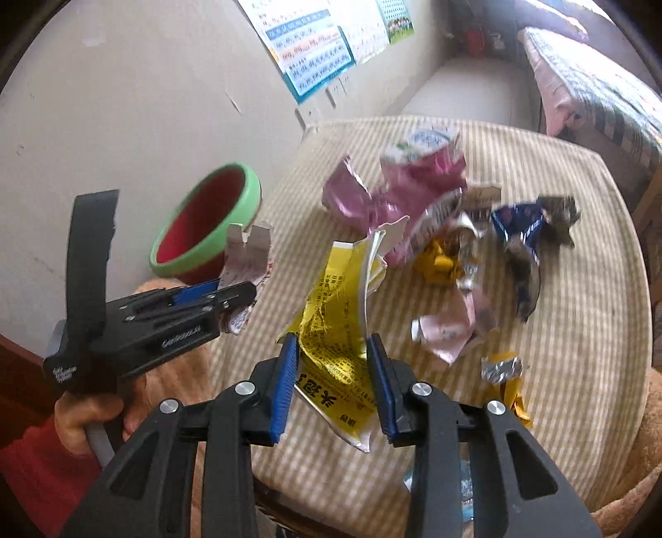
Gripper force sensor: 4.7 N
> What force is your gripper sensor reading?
My gripper force sensor is reading 4.7 N.
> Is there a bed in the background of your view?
Yes, part of a bed is visible in the background.
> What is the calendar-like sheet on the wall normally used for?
It is normally used for keeping track of dates.
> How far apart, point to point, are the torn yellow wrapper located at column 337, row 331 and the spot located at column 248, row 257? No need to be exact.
0.14 m
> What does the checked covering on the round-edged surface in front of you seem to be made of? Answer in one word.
Fabric
